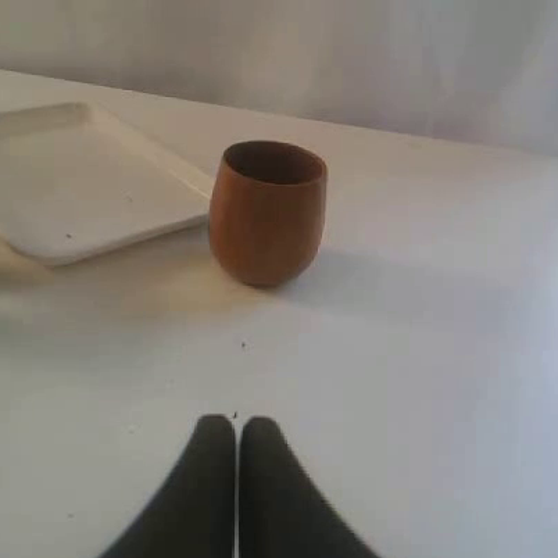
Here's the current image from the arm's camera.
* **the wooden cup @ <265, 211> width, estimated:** 7.1 cm.
